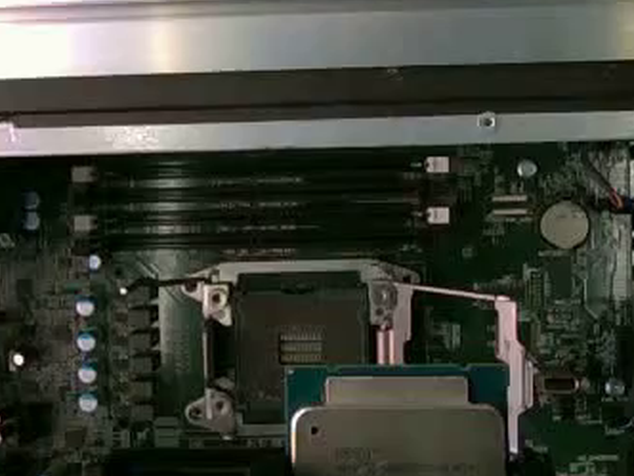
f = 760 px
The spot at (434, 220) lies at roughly 12.2 inches from the camera.
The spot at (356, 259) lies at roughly 12.9 inches from the camera.
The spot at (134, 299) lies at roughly 13.0 inches from the camera.
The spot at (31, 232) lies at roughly 13.2 inches from the camera.
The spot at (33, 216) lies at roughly 12.9 inches from the camera.
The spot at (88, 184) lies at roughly 12.5 inches from the camera.
